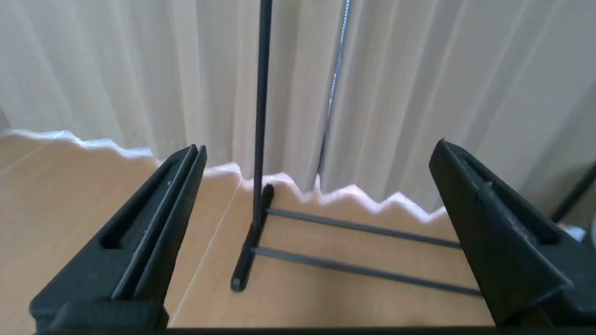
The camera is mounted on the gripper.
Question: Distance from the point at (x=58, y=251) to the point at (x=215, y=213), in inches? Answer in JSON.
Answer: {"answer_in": 17.4}

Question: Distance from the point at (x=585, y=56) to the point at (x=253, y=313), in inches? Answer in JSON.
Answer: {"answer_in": 39.5}

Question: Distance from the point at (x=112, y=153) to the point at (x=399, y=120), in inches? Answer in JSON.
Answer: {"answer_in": 41.9}

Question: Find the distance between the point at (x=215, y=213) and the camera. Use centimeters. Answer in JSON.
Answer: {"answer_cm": 102.5}

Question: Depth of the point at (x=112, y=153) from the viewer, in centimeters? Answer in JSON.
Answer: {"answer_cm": 121.0}

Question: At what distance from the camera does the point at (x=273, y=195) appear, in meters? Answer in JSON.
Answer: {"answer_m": 1.114}

